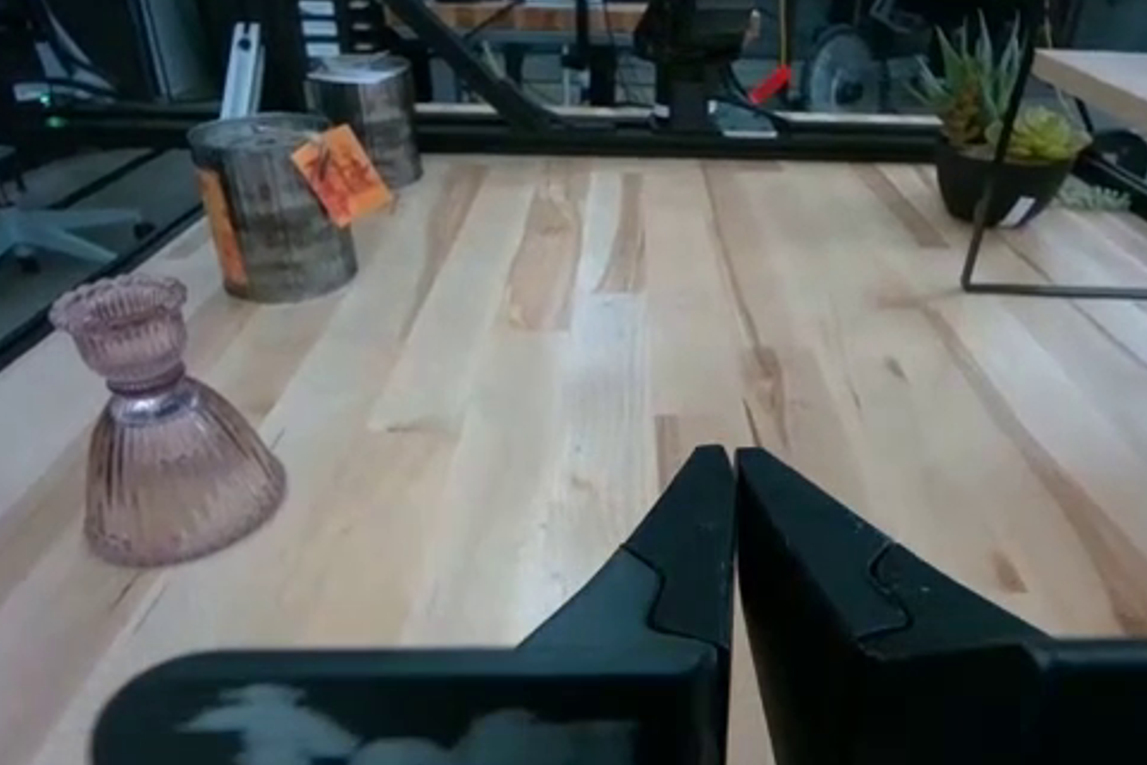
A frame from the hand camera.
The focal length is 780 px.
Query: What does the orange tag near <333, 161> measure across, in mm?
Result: About 34 millimetres across.
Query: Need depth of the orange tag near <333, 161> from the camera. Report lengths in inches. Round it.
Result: The depth is 17 inches.
